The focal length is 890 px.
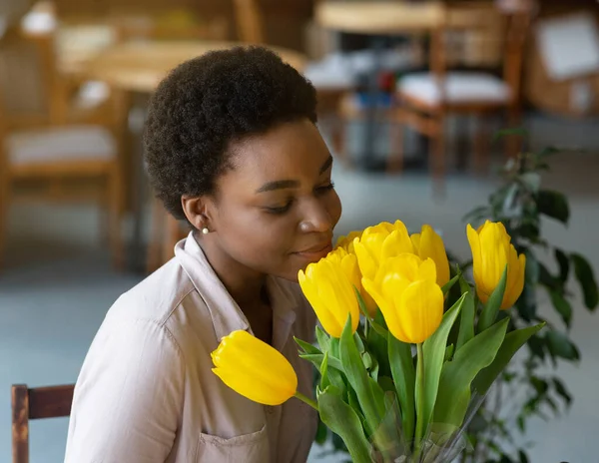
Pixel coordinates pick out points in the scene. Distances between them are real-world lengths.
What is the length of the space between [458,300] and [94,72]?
2985 millimetres

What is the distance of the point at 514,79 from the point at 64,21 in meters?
3.03

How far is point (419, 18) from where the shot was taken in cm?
455

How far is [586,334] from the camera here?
313 cm

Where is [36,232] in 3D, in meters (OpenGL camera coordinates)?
(-1.23, -0.01, -4.17)

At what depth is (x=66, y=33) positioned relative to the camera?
5.74 metres

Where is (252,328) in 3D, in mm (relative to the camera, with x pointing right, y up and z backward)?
(-62, -127, -1167)

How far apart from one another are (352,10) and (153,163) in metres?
3.94

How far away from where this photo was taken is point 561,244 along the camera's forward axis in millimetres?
3928

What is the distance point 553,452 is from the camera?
242cm

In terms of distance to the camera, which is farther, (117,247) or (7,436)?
(117,247)

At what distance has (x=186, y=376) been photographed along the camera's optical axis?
0.99 metres

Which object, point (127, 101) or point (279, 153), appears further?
point (127, 101)

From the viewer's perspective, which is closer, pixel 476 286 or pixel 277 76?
pixel 476 286

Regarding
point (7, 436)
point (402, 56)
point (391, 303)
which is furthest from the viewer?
point (402, 56)

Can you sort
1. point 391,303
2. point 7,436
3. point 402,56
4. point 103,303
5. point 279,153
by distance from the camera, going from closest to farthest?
point 391,303, point 279,153, point 7,436, point 103,303, point 402,56

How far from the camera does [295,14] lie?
5.25 m

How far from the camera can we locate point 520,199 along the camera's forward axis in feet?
4.50

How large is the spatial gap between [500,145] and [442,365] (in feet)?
17.3

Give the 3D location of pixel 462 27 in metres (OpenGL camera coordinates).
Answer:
(0.83, 1.04, -4.55)

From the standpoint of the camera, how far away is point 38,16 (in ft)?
14.7

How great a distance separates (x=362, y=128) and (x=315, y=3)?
0.96 meters

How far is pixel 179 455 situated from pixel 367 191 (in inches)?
150
